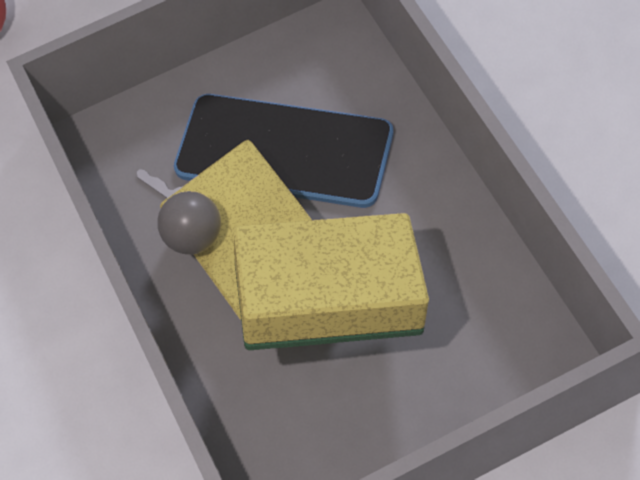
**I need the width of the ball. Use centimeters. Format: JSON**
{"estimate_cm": 3.9}

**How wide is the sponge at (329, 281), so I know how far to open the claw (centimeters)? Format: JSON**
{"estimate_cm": 7.5}

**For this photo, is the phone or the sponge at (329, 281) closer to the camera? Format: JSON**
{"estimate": "sponge"}

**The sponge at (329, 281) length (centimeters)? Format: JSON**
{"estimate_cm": 10.7}

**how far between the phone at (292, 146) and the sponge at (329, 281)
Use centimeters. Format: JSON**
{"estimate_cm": 17.2}

